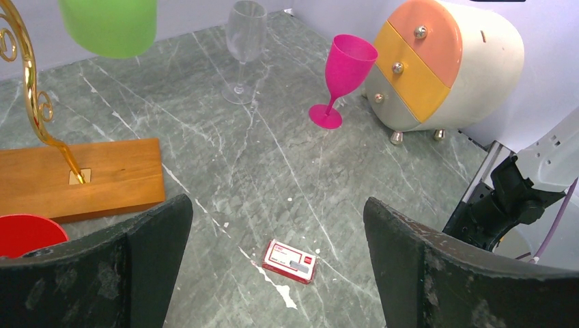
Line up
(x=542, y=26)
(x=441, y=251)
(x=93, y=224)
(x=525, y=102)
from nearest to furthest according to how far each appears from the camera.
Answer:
(x=441, y=251), (x=93, y=224), (x=542, y=26), (x=525, y=102)

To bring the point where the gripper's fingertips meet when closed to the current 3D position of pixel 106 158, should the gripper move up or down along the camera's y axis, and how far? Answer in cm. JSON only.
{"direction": "up", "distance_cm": 2.9}

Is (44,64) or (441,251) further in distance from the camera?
(44,64)

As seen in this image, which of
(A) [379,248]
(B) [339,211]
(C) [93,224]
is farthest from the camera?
(B) [339,211]

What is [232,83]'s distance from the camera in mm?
632

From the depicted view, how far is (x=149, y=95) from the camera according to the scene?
55.4 centimetres

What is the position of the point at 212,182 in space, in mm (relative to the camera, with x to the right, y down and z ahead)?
(-122, 27, 471)

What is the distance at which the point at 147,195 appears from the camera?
412 mm

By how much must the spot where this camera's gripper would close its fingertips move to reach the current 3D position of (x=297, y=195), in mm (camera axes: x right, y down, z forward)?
(21, 32, 345)

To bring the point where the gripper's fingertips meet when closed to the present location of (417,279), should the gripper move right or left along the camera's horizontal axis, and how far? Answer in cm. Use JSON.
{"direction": "right", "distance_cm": 4.4}

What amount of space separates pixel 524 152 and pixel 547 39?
312 mm

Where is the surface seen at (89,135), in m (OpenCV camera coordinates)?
(-0.321, -0.049, 0.471)

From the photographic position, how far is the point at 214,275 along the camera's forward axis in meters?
0.39

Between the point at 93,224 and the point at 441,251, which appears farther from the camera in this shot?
the point at 93,224

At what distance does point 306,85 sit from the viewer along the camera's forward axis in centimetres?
69.1

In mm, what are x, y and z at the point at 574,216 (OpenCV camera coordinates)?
(615, 108, 628)

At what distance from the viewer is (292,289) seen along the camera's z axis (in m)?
0.40

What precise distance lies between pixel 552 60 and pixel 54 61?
0.97 m

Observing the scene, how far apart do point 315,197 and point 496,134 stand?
0.54m

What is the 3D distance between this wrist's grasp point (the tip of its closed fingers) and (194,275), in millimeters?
287

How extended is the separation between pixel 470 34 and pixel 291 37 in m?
0.47

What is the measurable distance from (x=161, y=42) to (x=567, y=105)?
888 mm

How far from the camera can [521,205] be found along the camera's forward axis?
445mm

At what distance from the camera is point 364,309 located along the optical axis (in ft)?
1.33

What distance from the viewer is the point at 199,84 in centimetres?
60.5

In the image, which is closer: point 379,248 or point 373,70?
point 379,248

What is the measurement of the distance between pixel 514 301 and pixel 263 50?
2.507ft
